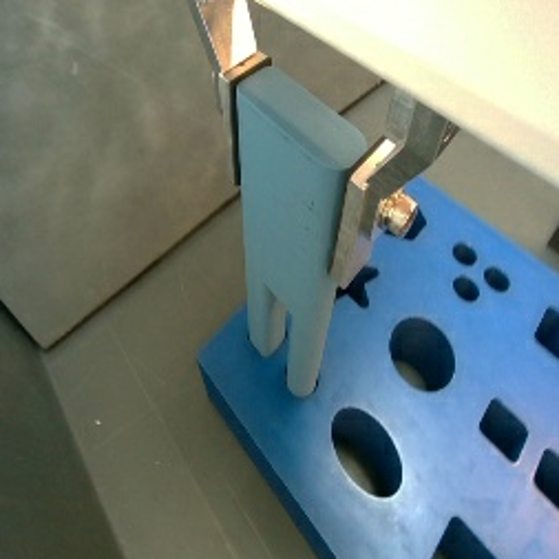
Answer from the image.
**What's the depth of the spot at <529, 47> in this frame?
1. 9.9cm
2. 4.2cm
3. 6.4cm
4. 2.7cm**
3

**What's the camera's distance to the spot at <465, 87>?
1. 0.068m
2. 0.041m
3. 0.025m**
1

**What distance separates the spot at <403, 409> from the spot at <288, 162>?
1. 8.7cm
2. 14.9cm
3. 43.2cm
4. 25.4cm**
2

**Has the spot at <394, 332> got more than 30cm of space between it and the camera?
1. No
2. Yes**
1

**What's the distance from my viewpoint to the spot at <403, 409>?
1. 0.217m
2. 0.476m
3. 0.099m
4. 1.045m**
1

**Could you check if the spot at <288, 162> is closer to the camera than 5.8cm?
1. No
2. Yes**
1

